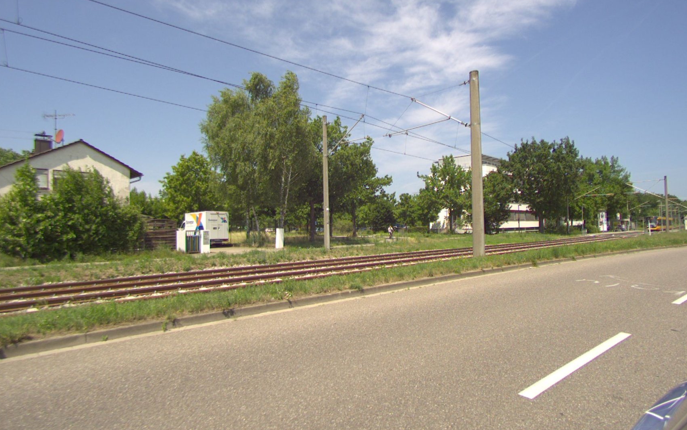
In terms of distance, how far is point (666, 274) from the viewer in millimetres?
10795

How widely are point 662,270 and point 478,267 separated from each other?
18.4ft

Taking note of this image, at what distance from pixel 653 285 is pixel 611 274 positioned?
179 centimetres

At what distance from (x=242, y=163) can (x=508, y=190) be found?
40674 millimetres

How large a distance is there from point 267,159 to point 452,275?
1965 centimetres

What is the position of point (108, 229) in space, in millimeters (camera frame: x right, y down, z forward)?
(-11630, 687, 19599)

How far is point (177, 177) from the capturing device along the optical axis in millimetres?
51998

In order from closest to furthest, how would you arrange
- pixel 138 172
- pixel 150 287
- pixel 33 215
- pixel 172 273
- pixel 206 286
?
pixel 150 287, pixel 206 286, pixel 172 273, pixel 33 215, pixel 138 172

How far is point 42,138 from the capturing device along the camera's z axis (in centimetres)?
2783

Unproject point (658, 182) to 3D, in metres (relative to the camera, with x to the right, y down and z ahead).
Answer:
(41.29, -4.17, 53.12)

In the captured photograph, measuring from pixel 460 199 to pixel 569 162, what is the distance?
1530 centimetres

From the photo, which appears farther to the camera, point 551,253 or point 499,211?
point 499,211

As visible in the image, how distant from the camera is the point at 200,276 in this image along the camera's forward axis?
506 inches

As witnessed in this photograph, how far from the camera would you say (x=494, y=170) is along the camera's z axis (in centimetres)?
6255

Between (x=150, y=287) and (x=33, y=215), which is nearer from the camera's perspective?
(x=150, y=287)

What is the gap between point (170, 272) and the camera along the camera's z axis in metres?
14.5

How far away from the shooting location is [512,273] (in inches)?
418

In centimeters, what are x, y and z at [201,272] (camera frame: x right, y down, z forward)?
(-516, 201, 1448)

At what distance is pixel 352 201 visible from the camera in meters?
50.0

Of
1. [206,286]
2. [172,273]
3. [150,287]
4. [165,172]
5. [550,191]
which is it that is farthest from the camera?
[550,191]

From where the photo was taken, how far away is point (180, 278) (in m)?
12.4

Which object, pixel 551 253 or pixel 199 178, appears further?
pixel 199 178

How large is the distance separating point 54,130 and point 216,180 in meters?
11.4
